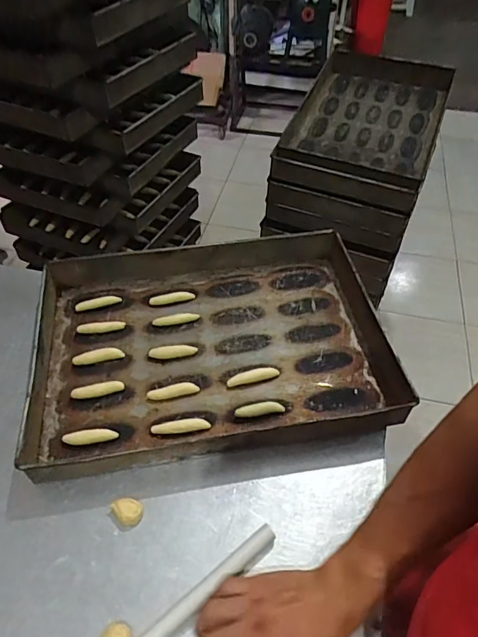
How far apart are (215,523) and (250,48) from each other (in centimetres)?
267.4

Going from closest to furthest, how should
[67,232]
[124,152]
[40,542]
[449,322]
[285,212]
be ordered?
[40,542]
[124,152]
[285,212]
[67,232]
[449,322]

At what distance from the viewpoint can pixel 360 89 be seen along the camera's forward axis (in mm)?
1301

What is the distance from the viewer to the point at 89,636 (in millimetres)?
479

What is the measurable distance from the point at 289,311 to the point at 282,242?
12.9 centimetres

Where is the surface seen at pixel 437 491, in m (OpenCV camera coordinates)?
(0.178, 0.155, 0.413)

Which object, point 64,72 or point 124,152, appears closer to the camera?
point 64,72

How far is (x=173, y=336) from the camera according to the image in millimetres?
726

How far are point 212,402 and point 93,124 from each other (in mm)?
687

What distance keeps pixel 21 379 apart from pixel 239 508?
352mm

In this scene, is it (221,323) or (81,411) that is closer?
(81,411)

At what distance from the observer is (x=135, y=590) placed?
507 mm

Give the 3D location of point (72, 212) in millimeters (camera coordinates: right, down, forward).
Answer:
(-415, -263, 1145)

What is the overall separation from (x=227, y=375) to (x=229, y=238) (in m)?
1.55

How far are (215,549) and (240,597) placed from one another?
0.299 feet

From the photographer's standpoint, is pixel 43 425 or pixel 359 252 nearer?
pixel 43 425

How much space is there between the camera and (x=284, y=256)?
0.83 m

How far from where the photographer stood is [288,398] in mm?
660

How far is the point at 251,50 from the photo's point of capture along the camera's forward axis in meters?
2.58

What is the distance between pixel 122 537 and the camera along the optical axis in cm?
54.0

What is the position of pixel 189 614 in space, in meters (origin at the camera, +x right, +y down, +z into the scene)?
(-0.052, 0.310, 0.482)

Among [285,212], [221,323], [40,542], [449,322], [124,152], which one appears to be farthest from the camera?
[449,322]

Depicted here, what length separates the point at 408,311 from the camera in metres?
1.96
